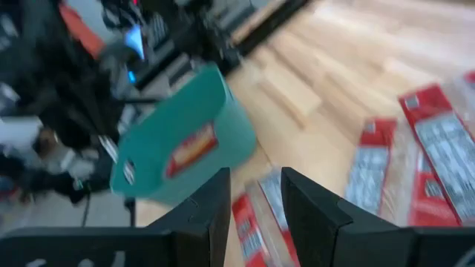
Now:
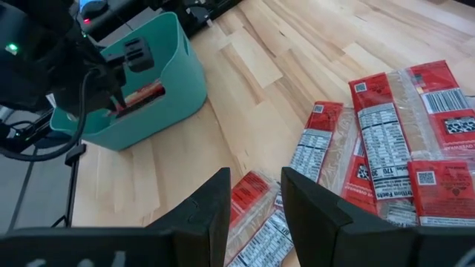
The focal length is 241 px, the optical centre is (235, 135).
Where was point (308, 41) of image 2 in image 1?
[344, 64]
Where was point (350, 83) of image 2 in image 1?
[399, 99]
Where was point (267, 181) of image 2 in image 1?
hidden
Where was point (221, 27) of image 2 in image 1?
[253, 63]
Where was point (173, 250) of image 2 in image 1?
on the gripper
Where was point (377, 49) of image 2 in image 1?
[420, 61]
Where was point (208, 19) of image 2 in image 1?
[241, 58]
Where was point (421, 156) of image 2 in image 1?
out of view
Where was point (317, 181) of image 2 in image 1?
[383, 203]
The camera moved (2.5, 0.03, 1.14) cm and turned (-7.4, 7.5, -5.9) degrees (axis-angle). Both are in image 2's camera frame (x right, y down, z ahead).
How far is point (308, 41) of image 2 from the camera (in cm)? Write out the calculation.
In image 1: (344, 64)
Lens distortion: small
Corrected for the turn = (344, 64) rotated by (7.4, -7.5, 5.9) degrees = (320, 44)
Parallax in x = 320 − 308 = 12 px
Pixels from centre = 320 − 235 = 85 px
Depth = (focal length × move right − pixels from centre × move ahead) ÷ parallax = (241 × 2.5 − 85 × 1.14) ÷ 12 = (602.5 − 96.9) ÷ 12 = 505.6 ÷ 12 = 42.1 cm
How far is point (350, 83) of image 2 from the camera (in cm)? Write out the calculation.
In image 1: (399, 99)
Lens distortion: small
Corrected for the turn = (399, 99) rotated by (7.4, -7.5, 5.9) degrees = (364, 85)
Parallax in x = 364 − 350 = 14 px
Pixels from centre = 364 − 235 = 129 px
Depth = (focal length × move right − pixels from centre × move ahead) ÷ parallax = (241 × 2.5 − 129 × 1.14) ÷ 14 = (602.5 − 147.06) ÷ 14 = 455.44 ÷ 14 = 32.5 cm
